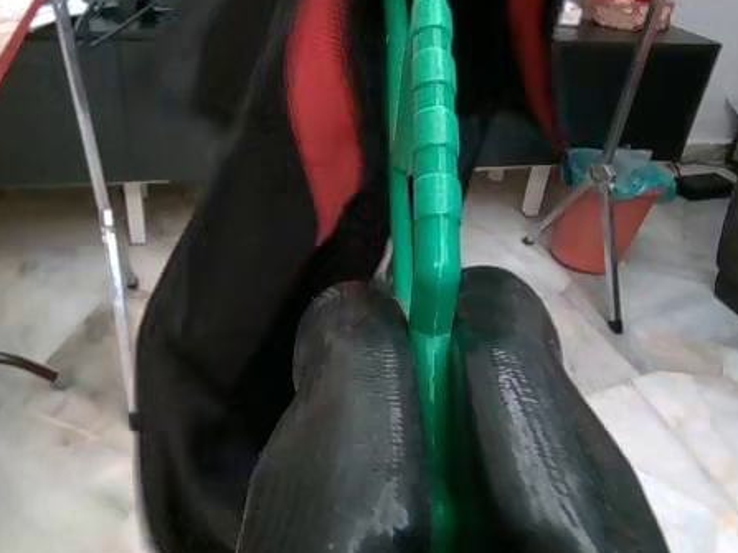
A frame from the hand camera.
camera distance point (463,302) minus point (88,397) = -112.2 cm
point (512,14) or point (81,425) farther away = Point (81,425)
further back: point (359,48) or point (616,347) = Point (616,347)
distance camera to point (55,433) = 113.8 cm
